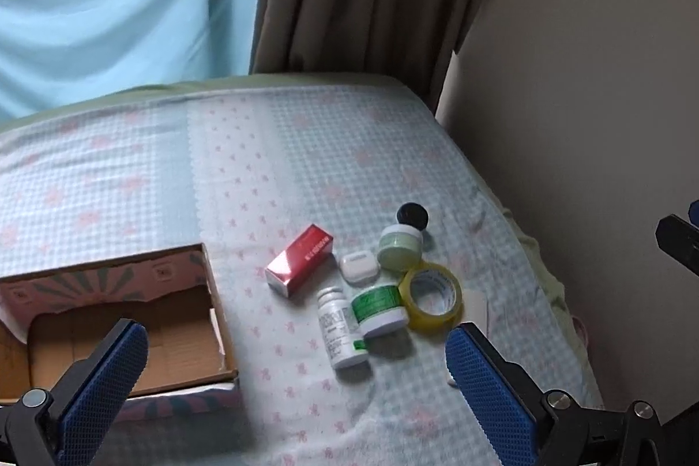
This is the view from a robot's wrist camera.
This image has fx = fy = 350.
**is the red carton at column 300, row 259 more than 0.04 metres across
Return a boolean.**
True

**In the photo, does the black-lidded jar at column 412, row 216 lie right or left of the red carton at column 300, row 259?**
right

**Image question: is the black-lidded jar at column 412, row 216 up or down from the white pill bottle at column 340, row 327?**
up

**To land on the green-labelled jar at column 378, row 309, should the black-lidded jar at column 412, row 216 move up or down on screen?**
down

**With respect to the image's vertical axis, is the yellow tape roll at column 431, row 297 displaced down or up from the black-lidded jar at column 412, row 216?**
down

